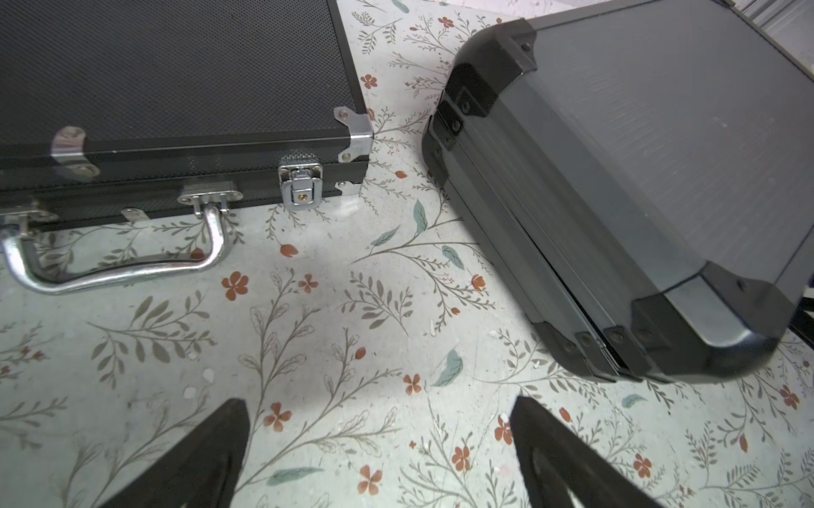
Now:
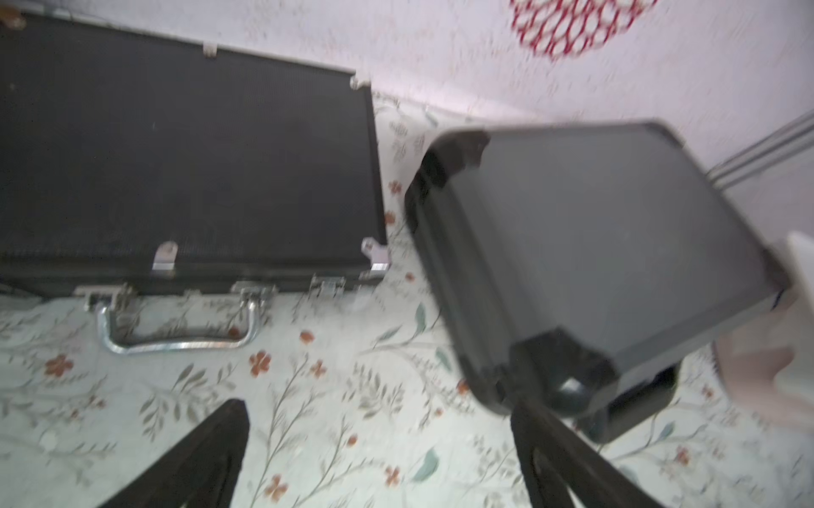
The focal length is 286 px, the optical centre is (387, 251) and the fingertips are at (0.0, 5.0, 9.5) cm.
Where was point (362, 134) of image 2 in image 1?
[318, 2]
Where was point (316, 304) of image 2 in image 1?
[294, 213]
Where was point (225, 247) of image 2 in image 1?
[150, 129]
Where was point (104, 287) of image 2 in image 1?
[6, 212]
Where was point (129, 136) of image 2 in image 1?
out of view
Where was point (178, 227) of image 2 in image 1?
[83, 110]
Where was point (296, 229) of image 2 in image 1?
[246, 105]
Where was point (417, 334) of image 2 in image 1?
[418, 234]
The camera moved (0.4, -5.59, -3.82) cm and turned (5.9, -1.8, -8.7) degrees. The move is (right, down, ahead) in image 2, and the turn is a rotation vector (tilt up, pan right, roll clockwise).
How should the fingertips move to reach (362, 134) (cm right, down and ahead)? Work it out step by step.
In image 1: (318, 2)
Lens distortion: small
Corrected for the turn = (318, 2) rotated by (-5.9, 1.8, 8.7) degrees = (365, 45)
Shift in y = 45 - 134 = -89 px
Pixels from centre = 45 - 251 = -206 px
Depth = (focal length · move down - pixels from centre · move ahead) / shift = (286 · (-5.59) - (-206) · (-3.82)) / (-89) = (-1598.74 - 786.92) / (-89) = -2385.66 / (-89) = 26.8 cm
Right of the camera ≈ -2.3 cm
Down from the camera ≈ -10.4 cm
From the fingertips = (right, down, depth) - fingertips = (-2.3, -10.4, 26.8) - (0.0, 5.0, 9.5) = (-2.3, -15.4, 17.3) cm
Would the fingertips close on that exact spot? no
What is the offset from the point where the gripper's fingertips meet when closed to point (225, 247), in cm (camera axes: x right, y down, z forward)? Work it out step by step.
In image 1: (150, 129)
Lens distortion: small
Corrected for the turn = (150, 129) rotated by (-5.9, 1.8, 8.7) degrees = (192, 134)
Shift in y = 134 - 247 = -113 px
Pixels from centre = 134 - 251 = -117 px
Depth = (focal length · move down - pixels from centre · move ahead) / shift = (286 · (-5.59) - (-117) · (-3.82)) / (-113) = (-1598.74 - 446.94) / (-113) = -2045.68 / (-113) = 18.1 cm
Right of the camera = (x - centre x) · depth / focal length = (225 - 387) · 18.1 / 286 = -10.3 cm
Down from the camera = (y - centre y) · depth / focal length = (247 - 251) · 18.1 / 286 = -0.3 cm
From the fingertips = (right, down, depth) - fingertips = (-10.3, -0.3, 18.1) - (0.0, 5.0, 9.5) = (-10.3, -5.3, 8.6) cm
Would the fingertips close on that exact spot? no
